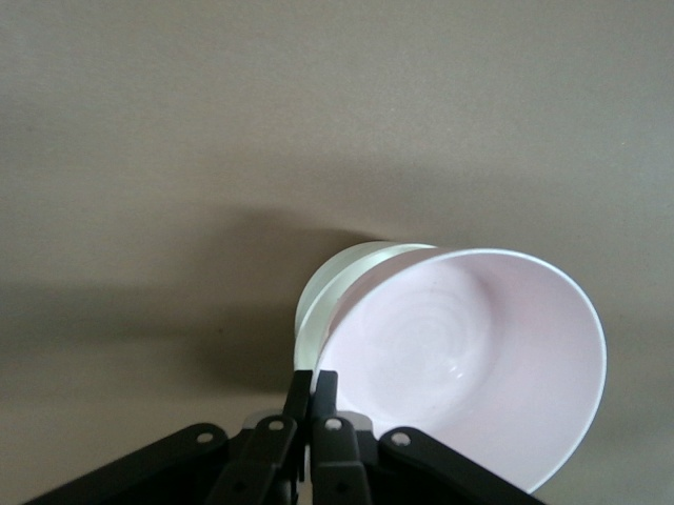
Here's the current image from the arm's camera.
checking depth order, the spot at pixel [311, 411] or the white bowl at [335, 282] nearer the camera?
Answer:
spot at pixel [311, 411]
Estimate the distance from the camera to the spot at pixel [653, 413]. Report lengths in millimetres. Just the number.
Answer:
400
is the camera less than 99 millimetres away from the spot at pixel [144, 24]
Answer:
No.
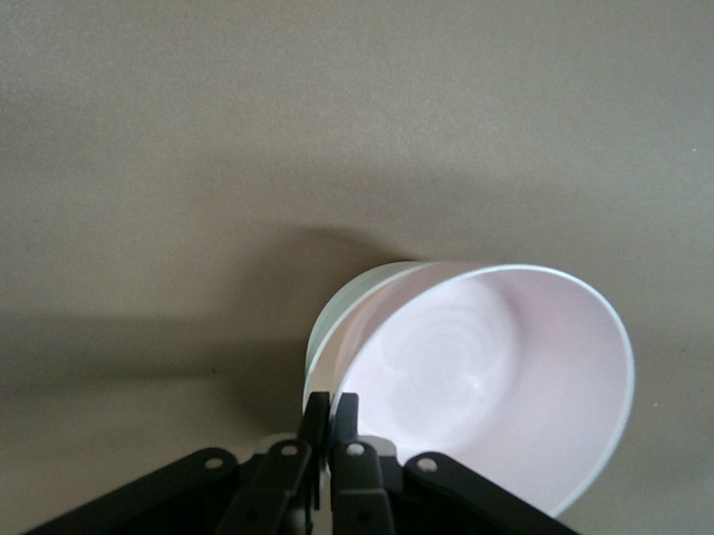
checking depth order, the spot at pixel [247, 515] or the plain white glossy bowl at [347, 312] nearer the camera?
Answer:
spot at pixel [247, 515]
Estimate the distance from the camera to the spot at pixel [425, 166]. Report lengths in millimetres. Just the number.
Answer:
207
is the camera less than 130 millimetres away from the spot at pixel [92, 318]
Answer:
No.
